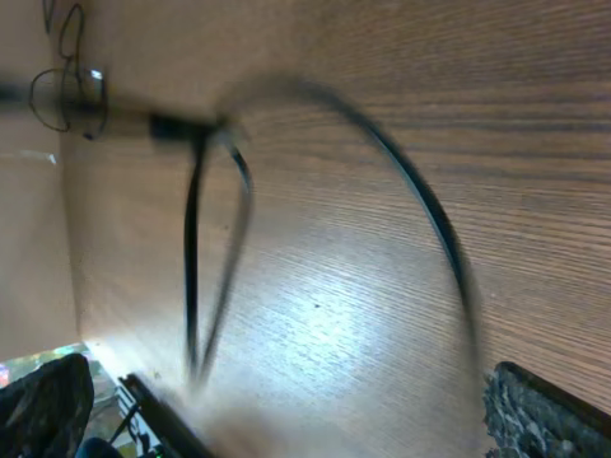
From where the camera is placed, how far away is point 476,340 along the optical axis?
196 mm

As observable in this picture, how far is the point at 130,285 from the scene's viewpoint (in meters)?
0.571

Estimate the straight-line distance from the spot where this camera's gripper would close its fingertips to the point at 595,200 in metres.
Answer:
0.134

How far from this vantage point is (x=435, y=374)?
0.704 ft

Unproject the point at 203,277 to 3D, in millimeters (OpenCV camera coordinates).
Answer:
(-100, 48, 400)

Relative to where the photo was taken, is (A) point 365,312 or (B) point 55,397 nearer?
(B) point 55,397

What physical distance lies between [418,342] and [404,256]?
1.83 inches

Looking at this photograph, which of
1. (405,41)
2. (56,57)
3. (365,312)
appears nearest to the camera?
(405,41)

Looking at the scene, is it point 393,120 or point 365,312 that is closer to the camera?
point 393,120

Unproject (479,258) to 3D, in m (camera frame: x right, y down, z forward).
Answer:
(0.079, 0.014, 0.191)

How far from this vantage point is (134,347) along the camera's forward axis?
58.6cm

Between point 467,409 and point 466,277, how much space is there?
65 millimetres

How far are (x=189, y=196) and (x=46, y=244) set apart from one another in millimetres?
577

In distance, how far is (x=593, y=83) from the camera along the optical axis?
5.98 inches

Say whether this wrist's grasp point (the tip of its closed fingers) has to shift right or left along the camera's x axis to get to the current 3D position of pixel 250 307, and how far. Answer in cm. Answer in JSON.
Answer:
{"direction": "left", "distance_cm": 4.3}

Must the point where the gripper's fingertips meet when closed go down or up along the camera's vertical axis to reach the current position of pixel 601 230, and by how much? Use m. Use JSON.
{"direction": "up", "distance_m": 0.034}

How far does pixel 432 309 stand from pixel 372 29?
5.96 inches

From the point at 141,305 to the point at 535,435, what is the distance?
53.7 cm

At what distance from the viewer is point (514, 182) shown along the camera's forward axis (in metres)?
0.176

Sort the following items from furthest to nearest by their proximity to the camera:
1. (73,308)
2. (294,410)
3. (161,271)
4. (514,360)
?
(73,308) > (161,271) > (294,410) > (514,360)

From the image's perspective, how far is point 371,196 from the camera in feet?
0.770

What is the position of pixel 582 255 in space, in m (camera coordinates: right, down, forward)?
(0.106, 0.010, 0.160)

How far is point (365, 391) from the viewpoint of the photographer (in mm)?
253

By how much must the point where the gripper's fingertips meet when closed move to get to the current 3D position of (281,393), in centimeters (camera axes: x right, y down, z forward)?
(-1.6, 9.4, 22.6)

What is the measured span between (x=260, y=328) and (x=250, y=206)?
0.324 ft

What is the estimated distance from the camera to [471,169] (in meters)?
0.189

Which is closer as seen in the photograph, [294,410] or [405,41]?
[405,41]
